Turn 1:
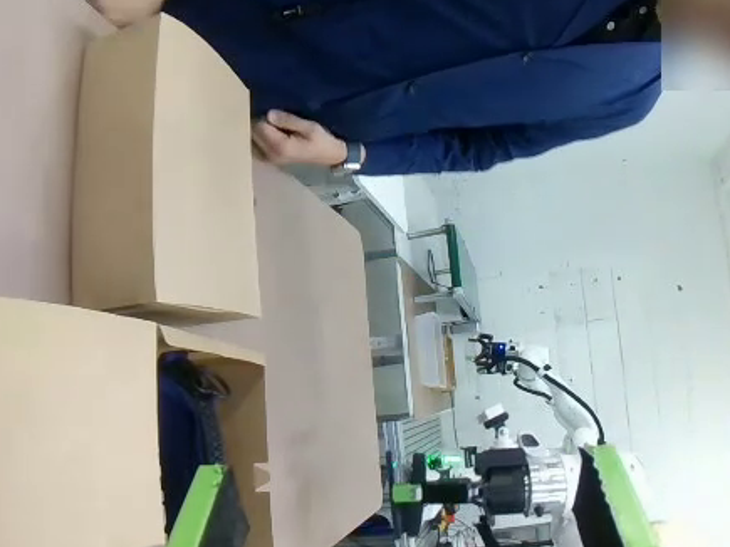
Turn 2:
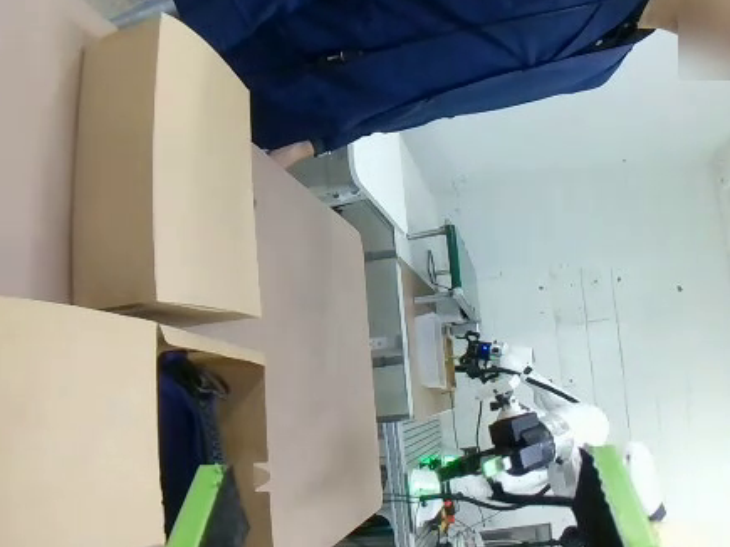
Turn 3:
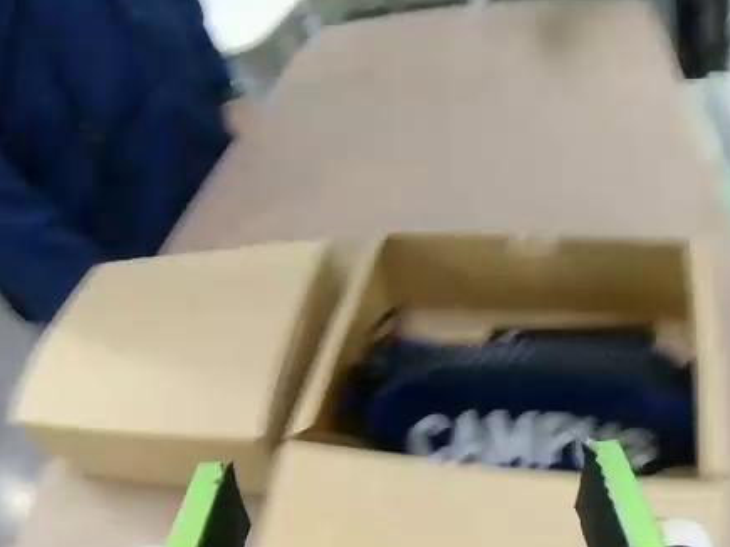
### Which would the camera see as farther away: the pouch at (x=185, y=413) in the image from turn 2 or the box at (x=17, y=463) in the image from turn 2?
The pouch.

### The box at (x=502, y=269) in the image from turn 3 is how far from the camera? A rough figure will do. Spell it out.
Forty-five centimetres.

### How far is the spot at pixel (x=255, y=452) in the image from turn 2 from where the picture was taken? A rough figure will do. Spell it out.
Fifty-seven centimetres.

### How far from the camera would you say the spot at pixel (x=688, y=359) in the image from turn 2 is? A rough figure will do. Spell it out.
Three hundred thirty-five centimetres.

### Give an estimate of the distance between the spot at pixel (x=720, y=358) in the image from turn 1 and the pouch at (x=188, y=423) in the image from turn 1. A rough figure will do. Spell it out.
Three hundred sixty-nine centimetres.

